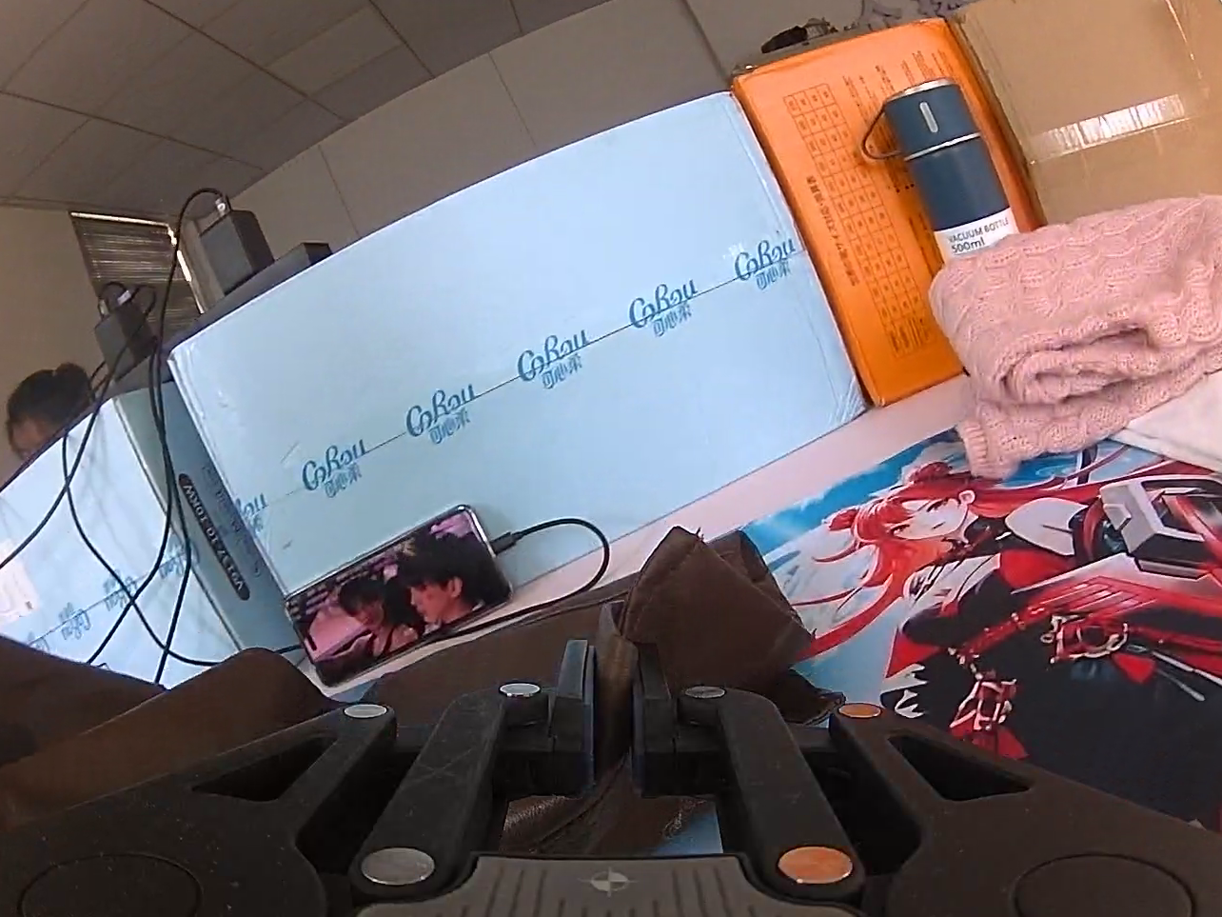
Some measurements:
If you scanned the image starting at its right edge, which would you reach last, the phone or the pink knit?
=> the phone
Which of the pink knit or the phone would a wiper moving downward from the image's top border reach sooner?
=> the pink knit
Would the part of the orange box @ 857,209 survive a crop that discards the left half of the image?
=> yes
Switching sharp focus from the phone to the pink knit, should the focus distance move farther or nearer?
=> nearer
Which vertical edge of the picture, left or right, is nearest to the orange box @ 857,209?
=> right
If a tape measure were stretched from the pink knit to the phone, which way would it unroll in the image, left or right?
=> left
